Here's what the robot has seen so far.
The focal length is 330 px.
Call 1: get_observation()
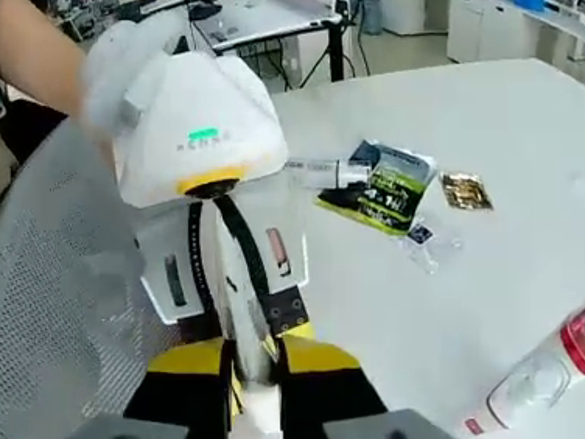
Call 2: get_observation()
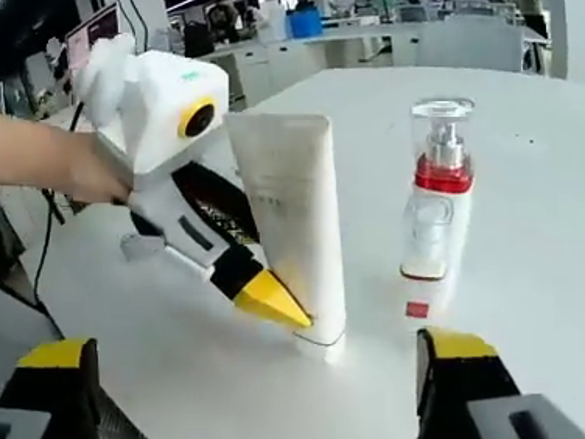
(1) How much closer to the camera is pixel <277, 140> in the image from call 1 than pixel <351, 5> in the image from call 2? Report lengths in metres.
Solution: 4.45m
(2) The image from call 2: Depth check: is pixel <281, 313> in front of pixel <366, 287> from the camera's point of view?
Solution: yes
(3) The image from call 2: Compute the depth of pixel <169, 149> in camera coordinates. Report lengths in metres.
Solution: 0.16m
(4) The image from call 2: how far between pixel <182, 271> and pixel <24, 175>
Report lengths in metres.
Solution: 0.21m
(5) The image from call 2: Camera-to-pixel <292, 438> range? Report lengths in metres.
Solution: 0.19m
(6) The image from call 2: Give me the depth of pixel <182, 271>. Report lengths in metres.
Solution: 0.35m
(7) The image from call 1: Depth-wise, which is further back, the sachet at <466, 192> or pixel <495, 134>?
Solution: pixel <495, 134>
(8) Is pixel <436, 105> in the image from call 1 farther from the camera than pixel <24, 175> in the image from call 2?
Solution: yes
